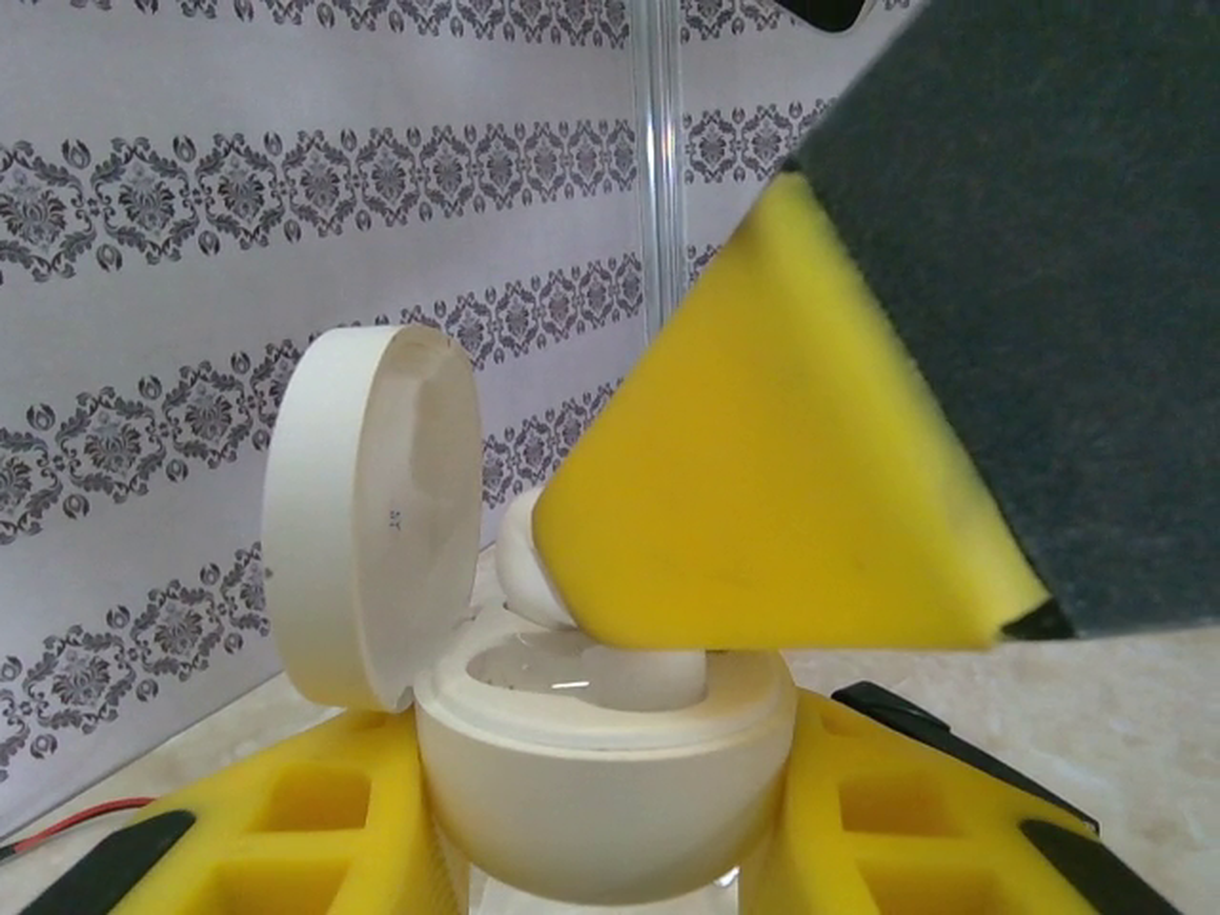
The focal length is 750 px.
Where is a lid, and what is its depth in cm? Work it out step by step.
Pixel: (374, 515)
Edge pixels: (371, 328), (371, 708)
Apparent span = 708 - 328 = 380 px
Real span ~ 3.5 cm
Distance = focal length * real span / apparent span = 750 * 3.5 / 380 = 6.9 cm
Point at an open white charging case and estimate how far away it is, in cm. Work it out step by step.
Pixel: (601, 734)
Edge pixels: (277, 423), (735, 864)
Apparent span = sqrt((735 - 277)**2 + (864 - 423)**2) = 636 px
Real span ~ 5.6 cm
Distance = focal length * real span / apparent span = 750 * 5.6 / 636 = 6.6 cm
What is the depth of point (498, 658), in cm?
7.4
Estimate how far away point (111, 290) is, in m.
0.436
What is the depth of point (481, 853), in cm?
6.7
